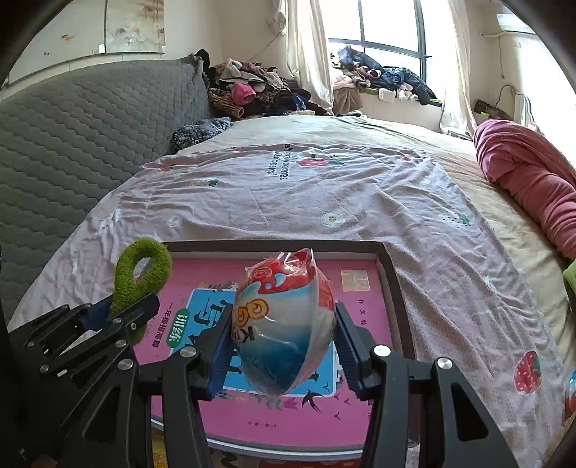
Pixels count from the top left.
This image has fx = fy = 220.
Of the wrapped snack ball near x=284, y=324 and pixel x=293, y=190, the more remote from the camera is pixel x=293, y=190.
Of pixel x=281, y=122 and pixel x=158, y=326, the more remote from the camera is pixel x=281, y=122.
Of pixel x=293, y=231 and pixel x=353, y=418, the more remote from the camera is pixel x=293, y=231.
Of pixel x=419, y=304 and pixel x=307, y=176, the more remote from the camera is pixel x=307, y=176.
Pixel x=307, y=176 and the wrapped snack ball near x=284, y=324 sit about 0.412 metres from each other.
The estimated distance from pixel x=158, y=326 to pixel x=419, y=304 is 0.305 metres.
